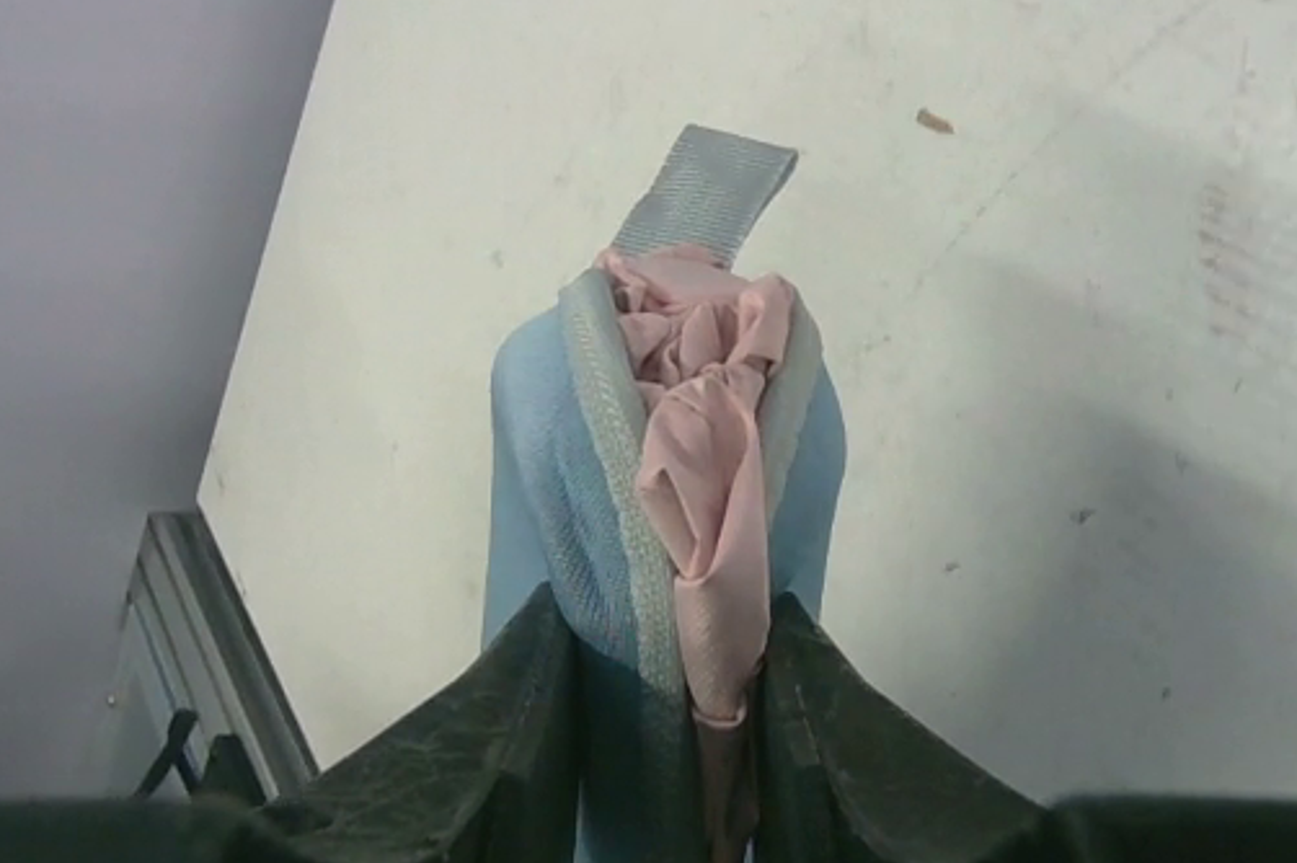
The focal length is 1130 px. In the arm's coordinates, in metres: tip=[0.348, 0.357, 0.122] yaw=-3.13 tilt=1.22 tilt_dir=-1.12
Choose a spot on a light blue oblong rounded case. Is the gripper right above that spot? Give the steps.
Light blue oblong rounded case: pixel (528, 492)
Spot straight below the gripper: (1101, 618)
Gap right in the image ≈ -0.002 m
Gap up in the image ≈ 0.015 m
Image right, in the arm's axes = (cos(yaw), sin(yaw)) = (cos(-3.13), sin(-3.13)) = (-1.000, -0.012)
Image up, in the arm's axes = (-sin(yaw), cos(yaw)) = (0.012, -1.000)
Move = gap right × image right + gap up × image up = -0.002 × (-1.000, -0.012) + 0.015 × (0.012, -1.000) = (0.002, -0.015) m
Target = tip + move = (0.348, 0.357) + (0.002, -0.015) = (0.350, 0.342) m
Length of the move = √(0.002² + (-0.015)²) = 0.015 m
Lined up (within 0.02 m)? 0.015 < 0.02, so yes
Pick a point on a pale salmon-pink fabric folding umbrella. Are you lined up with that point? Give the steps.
Pale salmon-pink fabric folding umbrella: pixel (716, 412)
Spot straight below the gripper: (1101, 618)
Gap right in the image ≈ 0.022 m (measured parallel to the ground, though from here the point appears left of the landing spot)
Gap up in the image ≈ 0.023 m
Image right, in the arm's axes = (cos(yaw), sin(yaw)) = (cos(-3.13), sin(-3.13)) = (-1.000, -0.012)
Image up, in the arm's axes = (-sin(yaw), cos(yaw)) = (0.012, -1.000)
Move = gap right × image right + gap up × image up = 0.022 × (-1.000, -0.012) + 0.023 × (0.012, -1.000) = (-0.022, -0.023) m
Target = tip + move = (0.348, 0.357) + (-0.022, -0.023) = (0.326, 0.334) m
Length of the move = √((-0.022)² + (-0.023)²) = 0.032 m
Lined up (within 0.02 m)? 0.032 ≥ 0.02, so no
